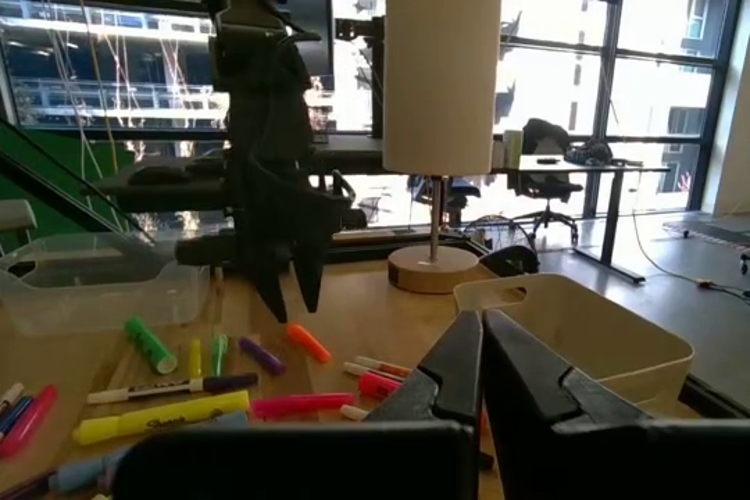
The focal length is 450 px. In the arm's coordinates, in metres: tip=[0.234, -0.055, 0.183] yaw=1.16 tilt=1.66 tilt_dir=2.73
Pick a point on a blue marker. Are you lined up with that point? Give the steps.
Blue marker: pixel (9, 418)
Where the gripper would land if lowered straight down: below the picture
Gap right in the picture ≈ -0.350 m
Gap up in the picture ≈ 0.201 m
Picture right, in the arm's axes = (cos(yaw), sin(yaw)) = (cos(1.16), sin(1.16)) = (0.399, 0.917)
Picture up, in the arm's axes = (-sin(yaw), cos(yaw)) = (-0.917, 0.399)
Move = gap right · picture right + gap up · picture up = -0.350 · (0.399, 0.917) + 0.201 · (-0.917, 0.399) = (-0.324, -0.241) m
Goal = tip + move = (0.234, -0.055) + (-0.324, -0.241) = (-0.090, -0.296) m
Distance to move = √((-0.324)² + (-0.241)²) = 0.404 m
Lined up (within 0.02 m)? 0.404 ≥ 0.02, so no
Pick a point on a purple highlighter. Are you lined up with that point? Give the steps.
Purple highlighter: pixel (259, 353)
Where the gripper would land if lowered straight down: below the picture
Gap right in the picture ≈ -0.198 m
Gap up in the picture ≈ 0.314 m
Picture right, in the arm's axes = (cos(yaw), sin(yaw)) = (cos(1.16), sin(1.16)) = (0.399, 0.917)
Picture up, in the arm's axes = (-sin(yaw), cos(yaw)) = (-0.917, 0.399)
Move = gap right · picture right + gap up · picture up = -0.198 · (0.399, 0.917) + 0.314 · (-0.917, 0.399) = (-0.367, -0.056) m
Goal = tip + move = (0.234, -0.055) + (-0.367, -0.056) = (-0.133, -0.111) m
Distance to move = √((-0.367)² + (-0.056)²) = 0.371 m
Lined up (within 0.02 m)? 0.371 ≥ 0.02, so no
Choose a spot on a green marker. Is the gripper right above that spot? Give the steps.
Green marker: pixel (163, 361)
Where the gripper would land if lowered straight down: below the picture
Gap right in the picture ≈ -0.280 m
Gap up in the picture ≈ 0.285 m
Picture right, in the arm's axes = (cos(yaw), sin(yaw)) = (cos(1.16), sin(1.16)) = (0.399, 0.917)
Picture up, in the arm's axes = (-sin(yaw), cos(yaw)) = (-0.917, 0.399)
Move = gap right · picture right + gap up · picture up = -0.280 · (0.399, 0.917) + 0.285 · (-0.917, 0.399) = (-0.373, -0.143) m
Goal = tip + move = (0.234, -0.055) + (-0.373, -0.143) = (-0.139, -0.198) m
Distance to move = √((-0.373)² + (-0.143)²) = 0.399 m
Lined up (within 0.02 m)? 0.399 ≥ 0.02, so no
